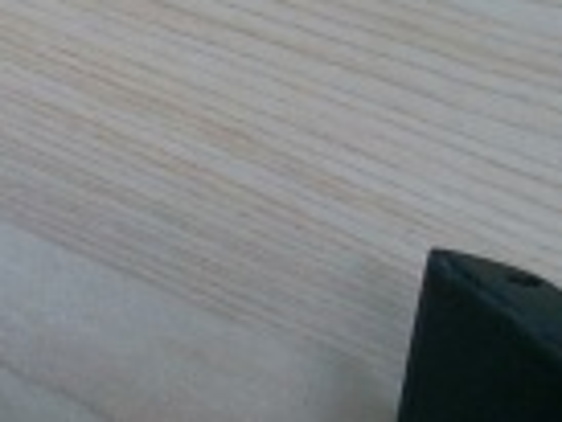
From the spot at pixel (166,243), how far is the spot at pixel (260,108) in millimetres? -> ~28 millimetres
Find the depth of the spot at pixel (391,157). Answer in millimetres. -> ~136 millimetres
How big is the depth gap between the spot at pixel (30,22) and the spot at pixel (26,292) in millimetres? -> ~25 millimetres
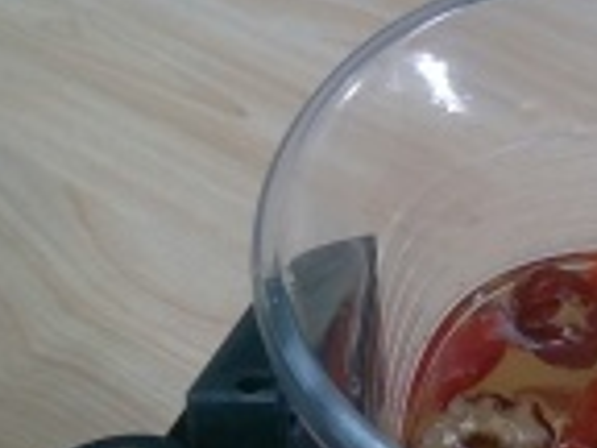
From the spot at pixel (246,56), how far is the spot at pixel (250,47) in millimetres? -> ~6 millimetres
Find the depth of the spot at pixel (578,284). Answer in millimetres. -> ~116 millimetres
How big is the depth gap between the spot at pixel (242,221) and the spot at pixel (499,433) in millimetres? -> ~184 millimetres
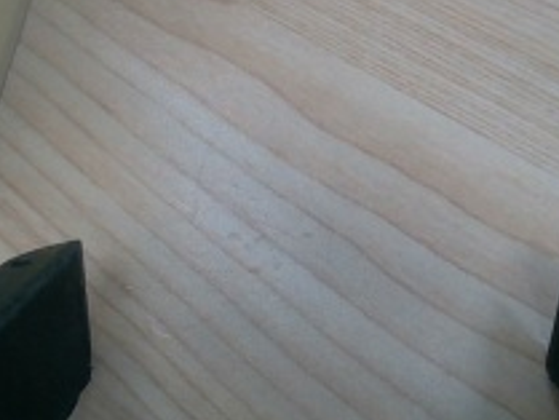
From the spot at pixel (389,357), how far is the spot at pixel (324,9) in millimetres? -> ~90 millimetres
Find the depth of the spot at pixel (140,46). Answer in millimetres. -> ~142 millimetres
How big is the depth gap between the spot at pixel (324,9) and the spot at pixel (389,357) in millimetres? -> ~46 millimetres
